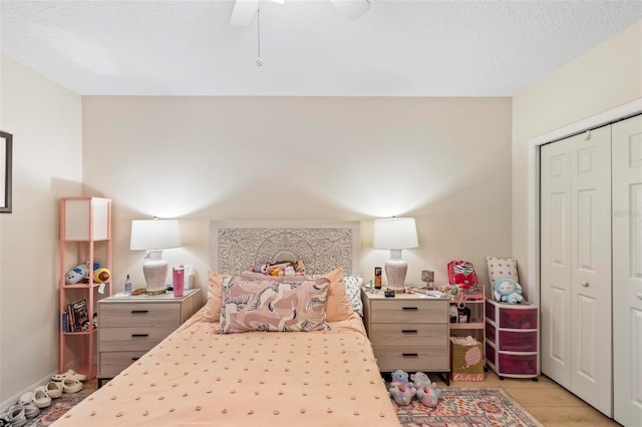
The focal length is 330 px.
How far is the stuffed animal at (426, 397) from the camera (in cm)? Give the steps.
Opposite edges: (415, 395), (440, 395)
True span across the line of sight ≈ 18.7 cm
Apparent span = 440 − 415 = 25 px
Distance = focal length × true span / apparent span = 330 × 18.7 / 25 = 246.8 cm
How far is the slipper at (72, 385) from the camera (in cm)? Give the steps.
Opposite edges: (62, 385), (82, 385)
True span across the line of sight ≈ 16.4 cm
Apparent span = 82 − 62 = 20 px
Distance = focal length × true span / apparent span = 330 × 16.4 / 20 = 270.6 cm
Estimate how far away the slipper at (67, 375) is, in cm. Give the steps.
Opposite edges: (51, 377), (86, 377)
True span across the line of sight ≈ 29.4 cm
Apparent span = 86 − 51 = 35 px
Distance = focal length × true span / apparent span = 330 × 29.4 / 35 = 277.2 cm
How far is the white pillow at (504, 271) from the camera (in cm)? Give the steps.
Opposite edges: (487, 269), (518, 270)
True span across the line of sight ≈ 29.4 cm
Apparent span = √((518 − 487)² + (270 − 269)²) = 31 px
Distance = focal length × true span / apparent span = 330 × 29.4 / 31 = 313.0 cm
